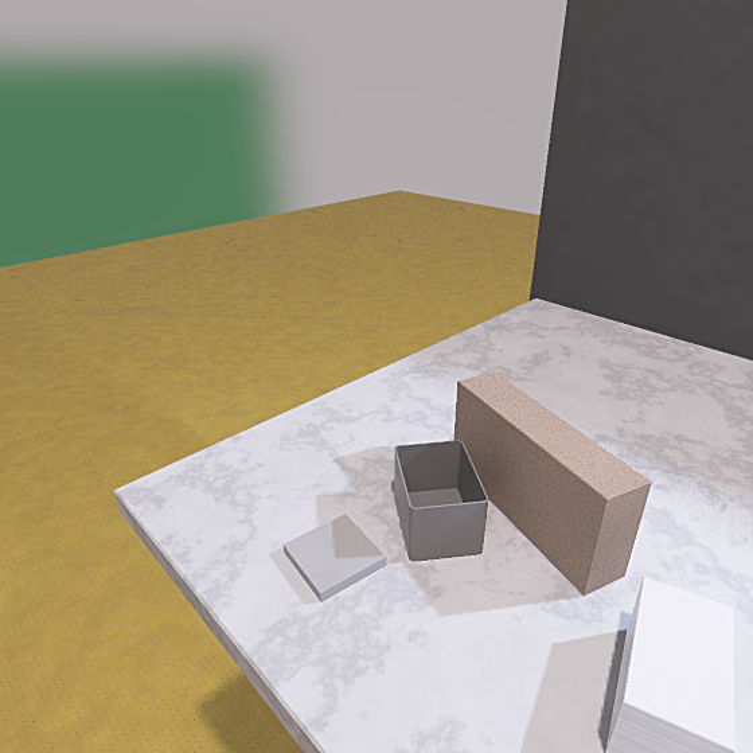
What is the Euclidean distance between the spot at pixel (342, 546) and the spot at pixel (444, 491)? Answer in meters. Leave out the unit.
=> 0.113
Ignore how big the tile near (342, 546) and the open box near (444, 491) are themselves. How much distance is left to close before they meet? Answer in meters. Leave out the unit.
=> 0.019
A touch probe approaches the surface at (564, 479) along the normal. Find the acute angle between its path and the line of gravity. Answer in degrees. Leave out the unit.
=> 90
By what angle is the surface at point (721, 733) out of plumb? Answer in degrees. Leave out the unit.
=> 90
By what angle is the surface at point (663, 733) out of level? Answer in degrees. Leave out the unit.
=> 90
